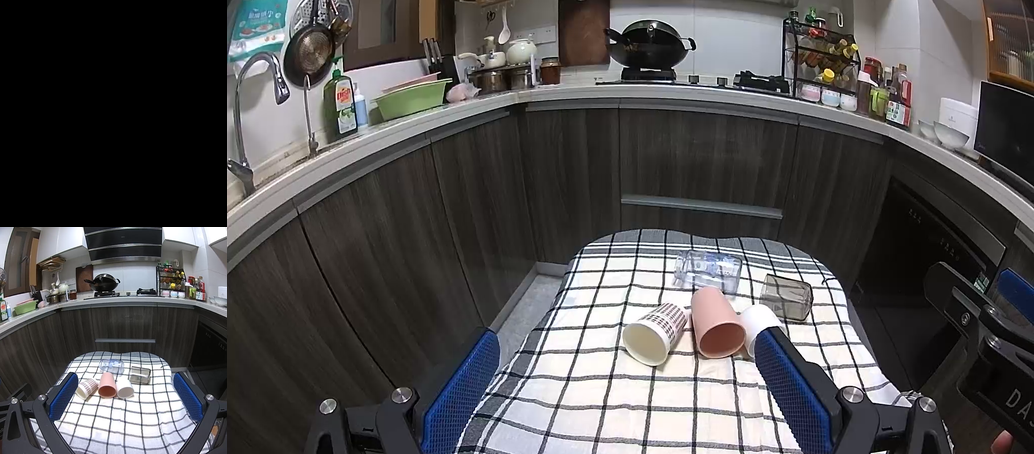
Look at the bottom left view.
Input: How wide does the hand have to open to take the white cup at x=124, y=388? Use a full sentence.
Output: The true width of the white cup at x=124, y=388 is 2.4 in.
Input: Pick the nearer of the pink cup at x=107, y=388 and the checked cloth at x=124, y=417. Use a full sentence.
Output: In this photo, of the pink cup at x=107, y=388 and the checked cloth at x=124, y=417, the one closer to the camera is the checked cloth.
